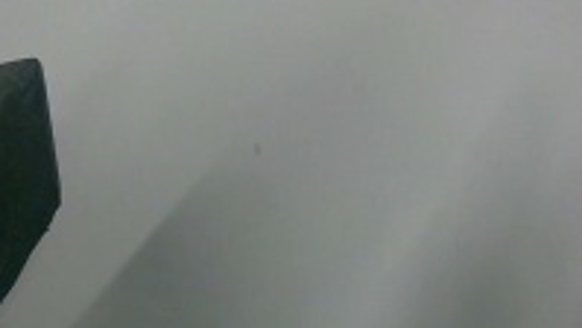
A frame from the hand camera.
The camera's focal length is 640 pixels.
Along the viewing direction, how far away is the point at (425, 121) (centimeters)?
13.0cm or so.

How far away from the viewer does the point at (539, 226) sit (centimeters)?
12.0cm from the camera.

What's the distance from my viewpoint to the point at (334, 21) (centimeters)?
14.1cm from the camera.

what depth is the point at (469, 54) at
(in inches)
5.4in, roughly.

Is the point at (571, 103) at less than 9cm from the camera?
Nope

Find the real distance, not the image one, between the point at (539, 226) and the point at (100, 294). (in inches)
Close to 3.2in.

